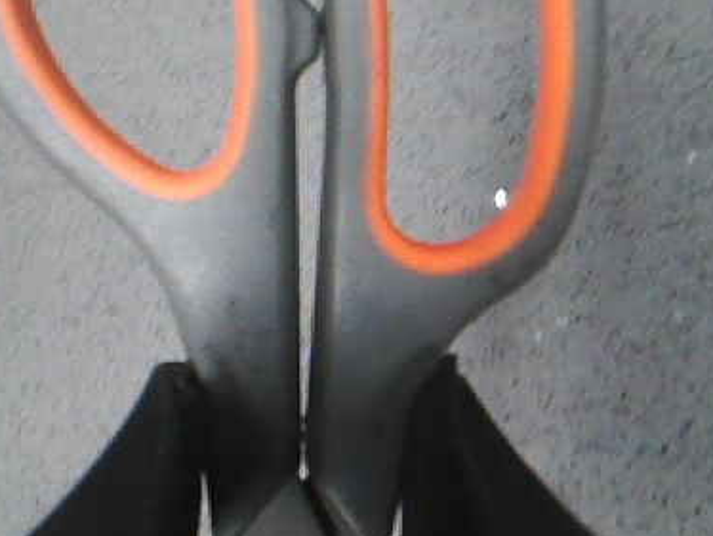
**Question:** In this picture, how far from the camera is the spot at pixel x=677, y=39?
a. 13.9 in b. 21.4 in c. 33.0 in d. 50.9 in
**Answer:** a.

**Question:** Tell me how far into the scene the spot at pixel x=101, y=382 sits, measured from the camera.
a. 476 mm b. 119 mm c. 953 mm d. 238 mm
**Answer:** a.

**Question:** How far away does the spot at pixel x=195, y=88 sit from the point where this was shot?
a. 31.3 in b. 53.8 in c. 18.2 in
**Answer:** c.

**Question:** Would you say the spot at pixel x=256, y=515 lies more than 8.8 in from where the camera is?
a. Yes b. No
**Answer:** b.

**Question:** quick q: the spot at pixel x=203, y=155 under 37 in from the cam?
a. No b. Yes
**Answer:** b.

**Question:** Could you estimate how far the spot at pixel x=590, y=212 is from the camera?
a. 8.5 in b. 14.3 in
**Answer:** b.

